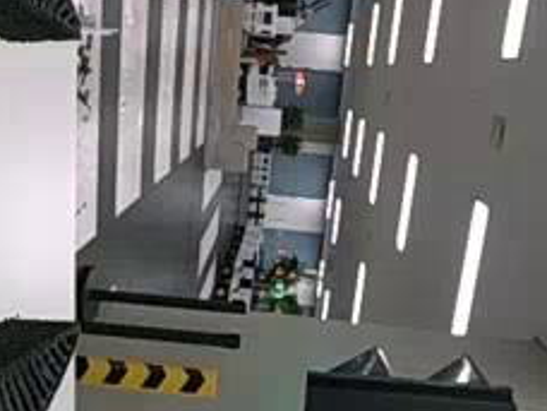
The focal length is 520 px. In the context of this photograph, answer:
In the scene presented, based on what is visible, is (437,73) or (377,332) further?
(437,73)

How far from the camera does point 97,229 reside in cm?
294.3

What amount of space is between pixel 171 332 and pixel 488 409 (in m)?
1.386

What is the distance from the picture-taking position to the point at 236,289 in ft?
31.637

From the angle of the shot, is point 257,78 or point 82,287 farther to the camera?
point 257,78

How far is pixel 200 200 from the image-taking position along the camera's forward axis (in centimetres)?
671.8

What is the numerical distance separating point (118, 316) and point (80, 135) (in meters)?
1.169

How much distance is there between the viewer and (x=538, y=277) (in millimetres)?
3305

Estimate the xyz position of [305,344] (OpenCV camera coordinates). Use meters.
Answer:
(0.178, 0.769, 2.924)

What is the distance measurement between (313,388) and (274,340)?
1158 millimetres

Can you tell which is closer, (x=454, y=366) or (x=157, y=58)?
(x=454, y=366)

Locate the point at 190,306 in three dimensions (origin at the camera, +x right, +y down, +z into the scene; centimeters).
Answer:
(-45.0, 54.5, 284.8)

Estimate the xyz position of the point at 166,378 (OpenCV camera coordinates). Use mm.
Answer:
(-512, 827, 2526)

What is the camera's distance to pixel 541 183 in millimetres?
3373

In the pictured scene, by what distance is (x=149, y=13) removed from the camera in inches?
137.28

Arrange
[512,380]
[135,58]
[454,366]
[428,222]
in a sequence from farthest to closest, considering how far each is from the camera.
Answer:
[428,222] → [135,58] → [512,380] → [454,366]

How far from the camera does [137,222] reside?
150.67 inches

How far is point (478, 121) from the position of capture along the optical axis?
14.833 ft

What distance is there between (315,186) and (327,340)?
308.96 inches

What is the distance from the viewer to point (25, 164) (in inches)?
20.97

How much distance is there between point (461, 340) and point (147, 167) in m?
2.455

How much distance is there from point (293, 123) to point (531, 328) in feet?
25.236

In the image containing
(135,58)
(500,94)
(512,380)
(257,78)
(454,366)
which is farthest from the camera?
(257,78)
